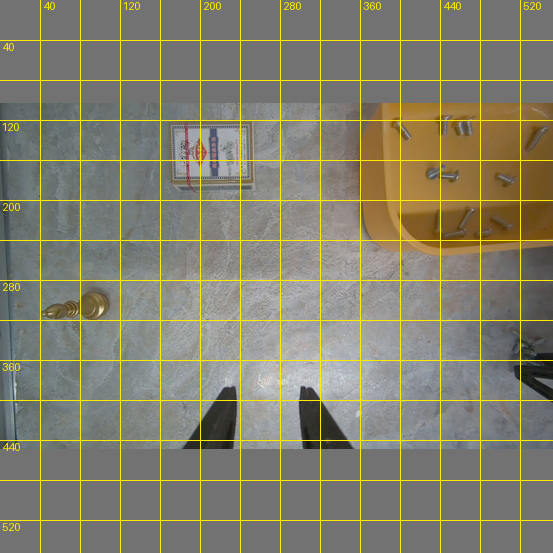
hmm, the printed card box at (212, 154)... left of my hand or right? Left.
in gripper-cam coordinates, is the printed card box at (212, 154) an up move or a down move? Up.
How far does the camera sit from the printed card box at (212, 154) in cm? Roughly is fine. 20 centimetres.
